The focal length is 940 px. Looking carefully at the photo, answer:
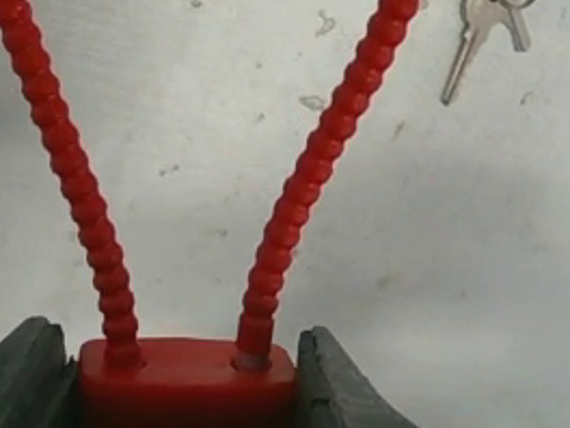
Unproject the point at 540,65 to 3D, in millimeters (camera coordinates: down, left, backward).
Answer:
(-51, -88, -333)

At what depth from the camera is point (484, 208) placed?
1.184ft

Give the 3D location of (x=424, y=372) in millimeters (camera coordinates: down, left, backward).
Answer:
(67, -58, -400)

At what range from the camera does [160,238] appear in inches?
10.24

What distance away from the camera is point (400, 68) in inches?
11.27

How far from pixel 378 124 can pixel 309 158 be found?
0.17 meters

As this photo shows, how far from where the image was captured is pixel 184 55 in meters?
0.23

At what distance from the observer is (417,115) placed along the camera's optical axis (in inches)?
11.95

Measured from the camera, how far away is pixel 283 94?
0.26m

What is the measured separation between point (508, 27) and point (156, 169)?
5.17 inches

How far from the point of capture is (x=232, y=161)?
0.26 metres

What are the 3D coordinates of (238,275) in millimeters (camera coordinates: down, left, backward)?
(19, 15, -290)

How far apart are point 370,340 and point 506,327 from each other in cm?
9.4

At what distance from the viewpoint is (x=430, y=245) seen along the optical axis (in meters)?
0.35

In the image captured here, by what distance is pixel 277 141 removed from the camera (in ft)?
0.88

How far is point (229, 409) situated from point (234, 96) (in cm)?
15.6

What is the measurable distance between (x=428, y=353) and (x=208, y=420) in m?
0.31
